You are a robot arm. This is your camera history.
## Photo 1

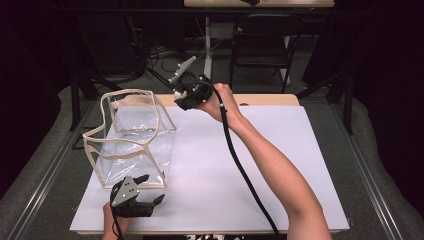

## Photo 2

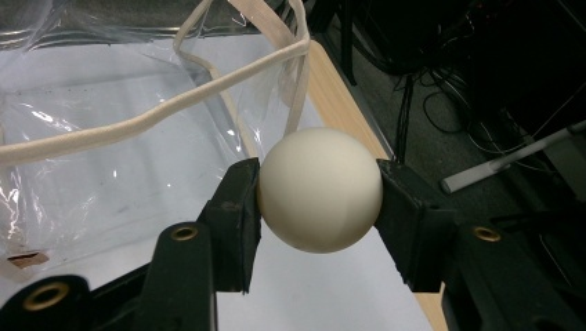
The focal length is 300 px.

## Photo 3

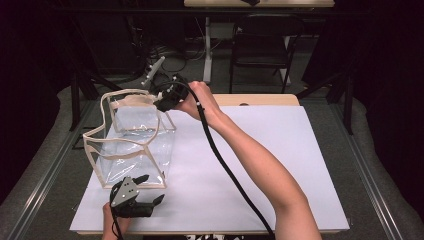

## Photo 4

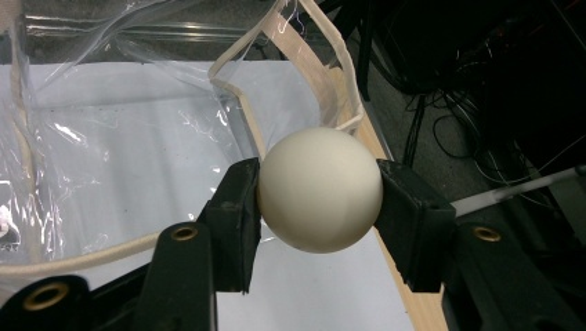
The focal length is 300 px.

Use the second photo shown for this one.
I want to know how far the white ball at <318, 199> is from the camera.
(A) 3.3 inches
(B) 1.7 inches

A

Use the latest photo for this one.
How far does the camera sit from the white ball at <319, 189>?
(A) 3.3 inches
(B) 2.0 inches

A

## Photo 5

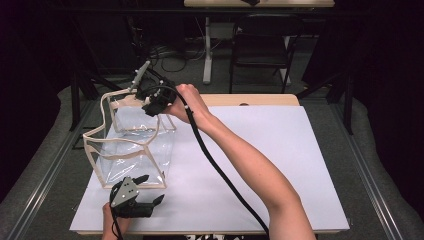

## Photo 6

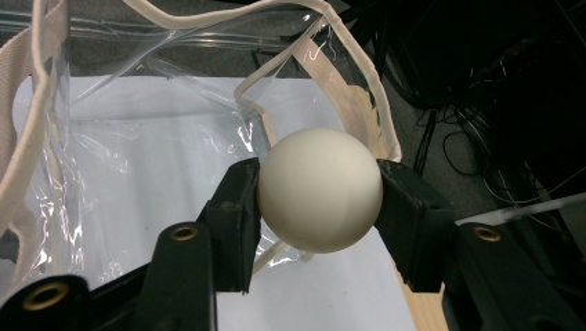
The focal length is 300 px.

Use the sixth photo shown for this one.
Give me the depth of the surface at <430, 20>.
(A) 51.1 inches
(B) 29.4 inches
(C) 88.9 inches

A

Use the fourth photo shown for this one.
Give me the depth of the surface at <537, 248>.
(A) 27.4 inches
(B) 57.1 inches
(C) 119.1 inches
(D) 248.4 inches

B

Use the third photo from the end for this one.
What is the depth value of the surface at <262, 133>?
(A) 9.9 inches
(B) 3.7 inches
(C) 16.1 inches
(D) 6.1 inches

C

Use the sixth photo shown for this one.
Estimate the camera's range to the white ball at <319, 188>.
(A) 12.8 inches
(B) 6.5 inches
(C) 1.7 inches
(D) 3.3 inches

D

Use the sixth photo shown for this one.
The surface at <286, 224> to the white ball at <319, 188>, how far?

0.6 inches

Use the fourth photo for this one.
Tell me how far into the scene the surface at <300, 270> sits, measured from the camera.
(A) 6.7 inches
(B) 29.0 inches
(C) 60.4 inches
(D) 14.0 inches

D

